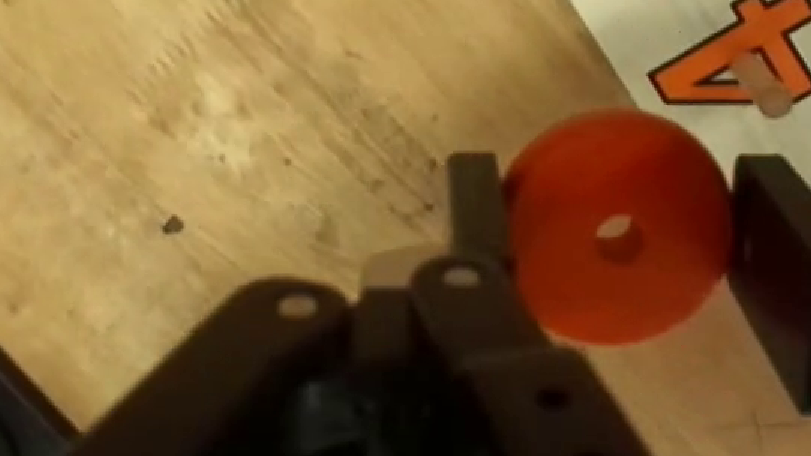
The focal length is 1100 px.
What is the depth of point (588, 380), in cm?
9.9
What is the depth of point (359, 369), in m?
0.116
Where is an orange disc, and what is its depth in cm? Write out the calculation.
Location: (613, 183)
Edges: (607, 112), (633, 341)
Apparent size = sqrt((633 - 607)^2 + (341 - 112)^2) = 230 px
Actual size ≈ 3.5 cm
Depth = focal length * actual size / apparent size = 1100 * 3.5 / 230 = 16.7 cm
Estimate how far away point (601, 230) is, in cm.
16.4
